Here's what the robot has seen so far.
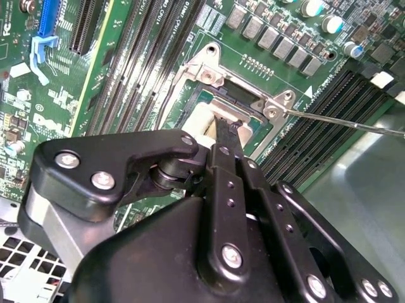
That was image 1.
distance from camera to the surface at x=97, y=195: 2.5in
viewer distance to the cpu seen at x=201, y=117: 6.3in
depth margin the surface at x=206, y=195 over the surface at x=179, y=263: 1.1in
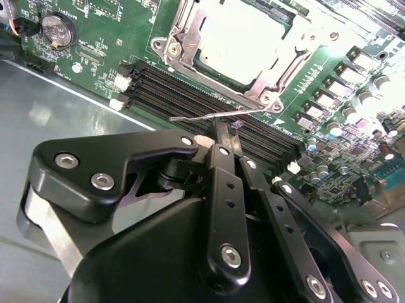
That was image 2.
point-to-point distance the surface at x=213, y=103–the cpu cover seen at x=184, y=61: 1.5in
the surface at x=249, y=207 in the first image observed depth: 4.0in
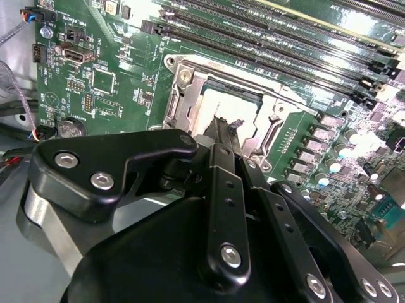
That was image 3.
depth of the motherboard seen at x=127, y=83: 7.2in
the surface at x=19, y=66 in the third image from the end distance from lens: 6.0in
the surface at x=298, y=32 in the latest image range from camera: 6.0in
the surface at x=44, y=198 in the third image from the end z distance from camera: 2.7in
